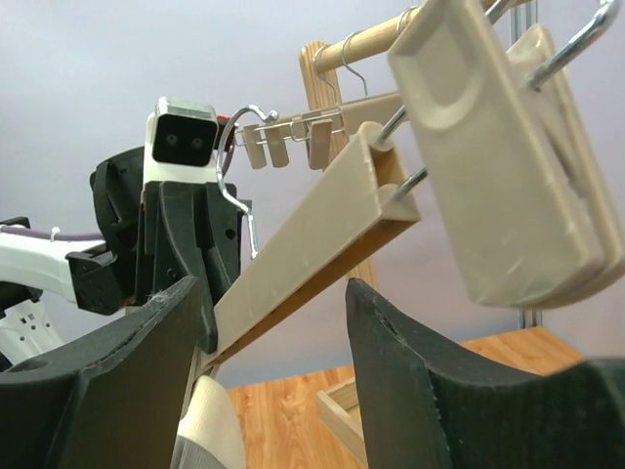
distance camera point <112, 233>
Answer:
Point <112, 233> appears at a camera distance of 34.7 centimeters.
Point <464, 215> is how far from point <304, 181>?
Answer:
A string stretched from point <304, 181> to point <464, 215> would measure 72.3 centimeters.
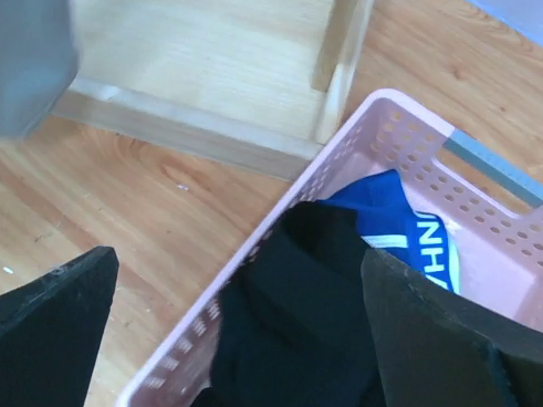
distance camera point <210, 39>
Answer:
Point <210, 39> appears at a camera distance of 46.0 centimeters.
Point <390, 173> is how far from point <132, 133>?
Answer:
A string stretched from point <132, 133> to point <390, 173> would measure 22.6 centimeters.
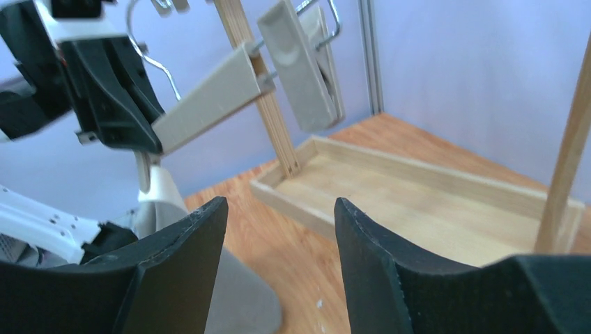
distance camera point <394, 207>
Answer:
Point <394, 207> appears at a camera distance of 60.3 centimeters.
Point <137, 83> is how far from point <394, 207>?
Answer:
A string stretched from point <394, 207> to point <137, 83> would measure 50.4 centimeters.
